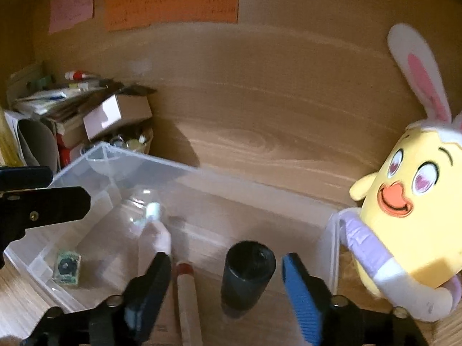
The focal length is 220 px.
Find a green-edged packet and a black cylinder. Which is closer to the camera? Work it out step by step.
Green-edged packet: at (66, 268), depth ≈ 16.7 cm
Black cylinder: at (247, 280), depth ≈ 10.0 cm
Depths: 10.0 < 16.7
Answer: black cylinder
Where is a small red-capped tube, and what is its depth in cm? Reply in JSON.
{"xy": [188, 309], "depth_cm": 16.2}
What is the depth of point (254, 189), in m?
0.184
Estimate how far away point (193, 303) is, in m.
0.167
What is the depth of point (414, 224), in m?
0.123
